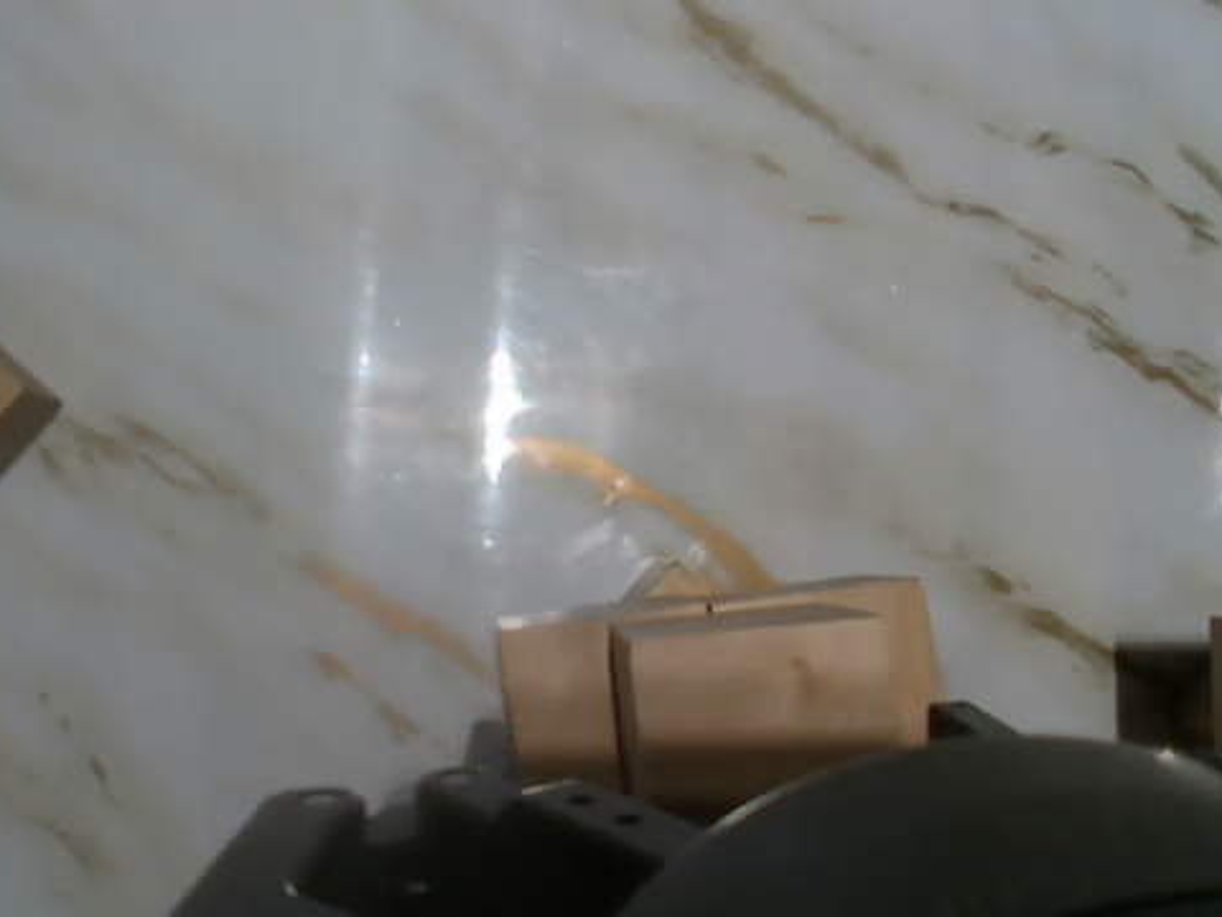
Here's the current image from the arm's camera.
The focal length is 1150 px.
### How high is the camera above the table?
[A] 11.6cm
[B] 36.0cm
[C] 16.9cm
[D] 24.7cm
[B] 36.0cm

